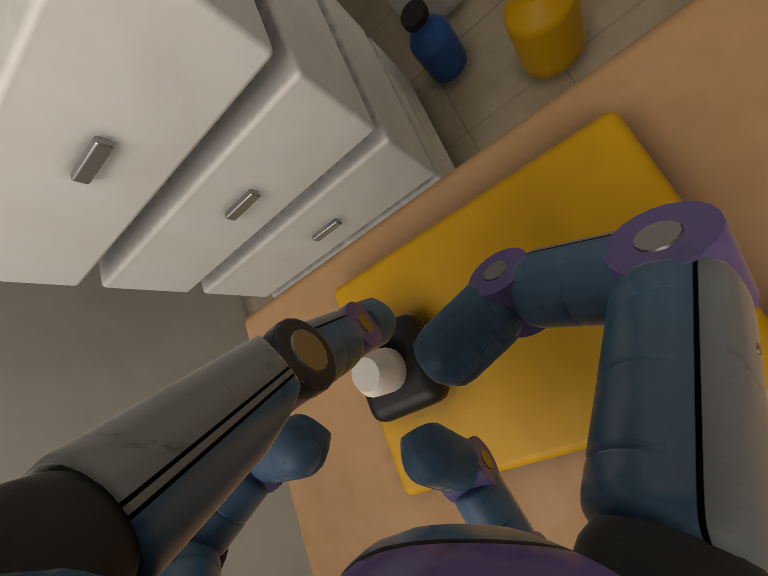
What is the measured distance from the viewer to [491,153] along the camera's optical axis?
0.857 ft

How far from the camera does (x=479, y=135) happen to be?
1.163 m

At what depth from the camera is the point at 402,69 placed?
4.380 feet

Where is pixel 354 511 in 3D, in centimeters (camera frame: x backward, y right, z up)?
(-30.3, -2.4, -17.9)

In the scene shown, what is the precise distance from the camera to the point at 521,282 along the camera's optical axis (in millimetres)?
100

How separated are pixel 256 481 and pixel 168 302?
1.490m

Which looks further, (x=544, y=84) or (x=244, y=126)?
(x=544, y=84)

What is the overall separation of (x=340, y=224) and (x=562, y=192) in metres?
0.762

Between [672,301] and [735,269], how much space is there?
0.060 feet

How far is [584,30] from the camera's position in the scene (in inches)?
38.61

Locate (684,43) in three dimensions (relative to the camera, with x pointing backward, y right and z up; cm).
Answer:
(-20.7, 16.5, 13.4)

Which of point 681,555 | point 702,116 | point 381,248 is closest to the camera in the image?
point 681,555

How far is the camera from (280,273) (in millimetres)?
1099

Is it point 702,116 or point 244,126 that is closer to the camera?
point 702,116

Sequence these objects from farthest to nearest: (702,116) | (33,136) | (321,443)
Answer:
(33,136) > (702,116) > (321,443)

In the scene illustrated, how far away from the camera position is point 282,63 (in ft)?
1.824

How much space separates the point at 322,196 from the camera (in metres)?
0.830

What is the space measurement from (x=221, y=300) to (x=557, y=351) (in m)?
1.617

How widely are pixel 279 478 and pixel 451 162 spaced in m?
1.154

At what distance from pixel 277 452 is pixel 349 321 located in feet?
0.170

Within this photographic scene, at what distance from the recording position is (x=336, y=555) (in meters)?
0.310

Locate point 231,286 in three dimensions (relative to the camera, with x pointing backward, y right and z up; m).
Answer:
(-1.060, -0.428, 0.004)

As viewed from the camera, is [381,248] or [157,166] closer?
[381,248]
